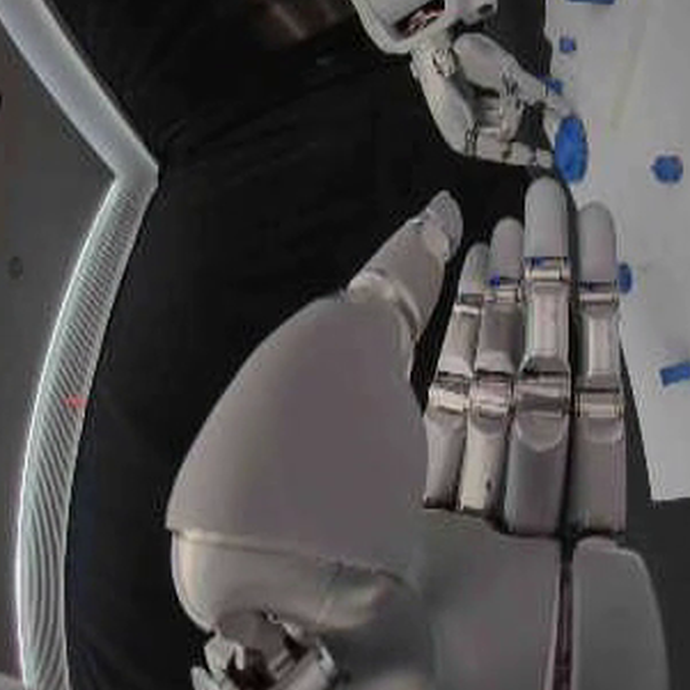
- Is the spot at pixel (x=276, y=161) less than 300 cm away from where the picture was taken? Return a boolean.
- true
- Say whether the gear seen at (x=569, y=145) sits closer to the lens than the spot at pixel (x=189, y=53) does. Return a boolean.
- true
- is the spot at pixel (x=276, y=237) more distant from the lens than the spot at pixel (x=631, y=115)
Return a boolean.
- true
- Compute the norm of the vector from the spot at pixel (x=661, y=354) to the spot at pixel (x=276, y=161). Use cm. Round it.
- 120 cm
- Check: the spot at pixel (x=661, y=354) nearer than 7 cm to camera? Return a boolean.
- false
- If I drew a straight line from the spot at pixel (x=638, y=104) to the spot at pixel (x=244, y=113), how long would it be (cm)? Round it.
- 149 cm
- Distance from the gear seen at (x=569, y=145) to the spot at pixel (x=189, y=53) (cm)? Round it.
- 146 cm
- The spot at pixel (x=244, y=113): more than 80 cm from the lens or not? Return a boolean.
- true
